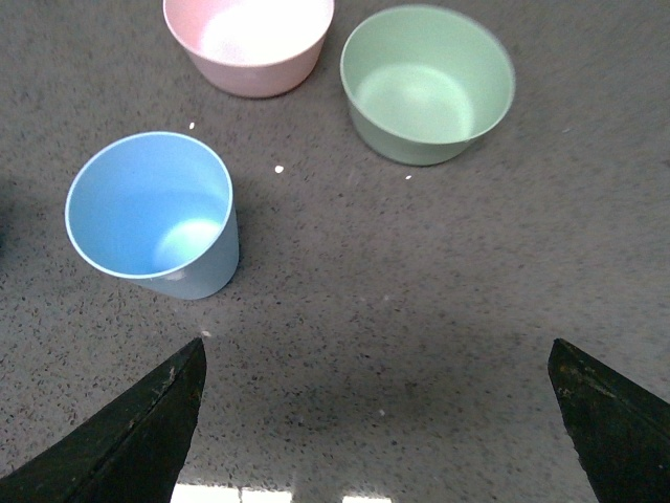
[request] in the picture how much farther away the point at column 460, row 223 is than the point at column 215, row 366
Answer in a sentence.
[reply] Along the viewing axis, the point at column 460, row 223 lies beyond the point at column 215, row 366 by 4.3 cm.
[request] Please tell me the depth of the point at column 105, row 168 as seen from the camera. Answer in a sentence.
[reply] The distance from the camera to the point at column 105, row 168 is 20.3 cm.
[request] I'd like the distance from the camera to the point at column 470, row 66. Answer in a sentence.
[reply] The camera sees the point at column 470, row 66 at a depth of 30.5 cm.
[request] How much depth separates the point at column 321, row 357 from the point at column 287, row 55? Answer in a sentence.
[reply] From the camera, the point at column 287, row 55 is more distant than the point at column 321, row 357 by 8.1 cm.
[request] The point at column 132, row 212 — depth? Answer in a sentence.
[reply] Relative to the camera, the point at column 132, row 212 sits at a depth of 23.0 cm.
